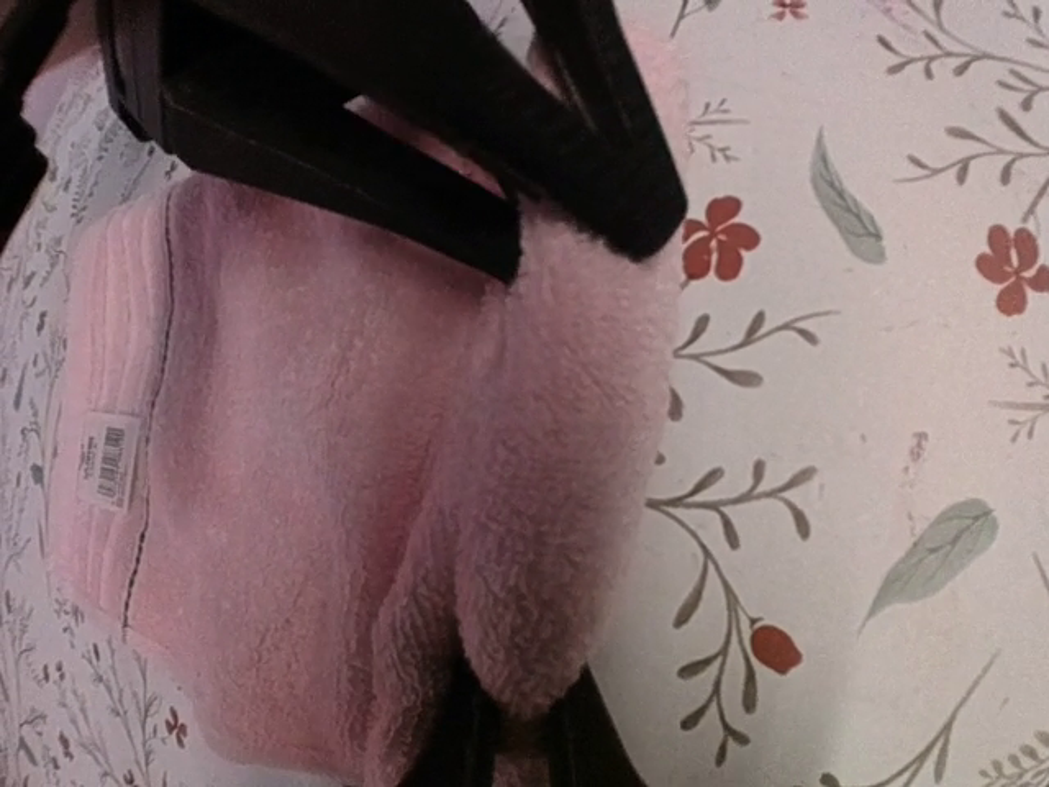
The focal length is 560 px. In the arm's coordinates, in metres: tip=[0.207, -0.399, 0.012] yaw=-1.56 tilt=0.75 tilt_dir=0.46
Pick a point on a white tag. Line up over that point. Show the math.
White tag: at (107, 446)
Spot straight below the gripper: (537, 658)
Gap right in the picture ≈ -0.165 m
Gap up in the picture ≈ 0.045 m
Picture right, in the arm's axes = (cos(yaw), sin(yaw)) = (cos(-1.56), sin(-1.56)) = (0.011, -1.000)
Picture up, in the arm's axes = (-sin(yaw), cos(yaw)) = (1.000, 0.011)
Move = gap right × picture right + gap up × picture up = -0.165 × (0.011, -1.000) + 0.045 × (1.000, 0.011) = (0.043, 0.165) m
Goal = tip + move = (0.207, -0.399) + (0.043, 0.165) = (0.250, -0.234) m
Distance to move = √(0.043² + 0.165²) = 0.171 m
Lined up before moving (within 0.02 m)? 0.171 ≥ 0.02, so no
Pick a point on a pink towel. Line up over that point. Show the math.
Pink towel: at (395, 446)
Spot straight below the gripper: (537, 658)
Gap right in the picture ≈ -0.026 m
Gap up in the picture ≈ 0.042 m
Picture right, in the arm's axes = (cos(yaw), sin(yaw)) = (cos(-1.56), sin(-1.56)) = (0.011, -1.000)
Picture up, in the arm's axes = (-sin(yaw), cos(yaw)) = (1.000, 0.011)
Move = gap right × picture right + gap up × picture up = -0.026 × (0.011, -1.000) + 0.042 × (1.000, 0.011) = (0.042, 0.026) m
Goal = tip + move = (0.207, -0.399) + (0.042, 0.026) = (0.249, -0.373) m
Distance to move = √(0.042² + 0.026²) = 0.049 m
Lined up before moving (within 0.02 m)? 0.049 ≥ 0.02, so no
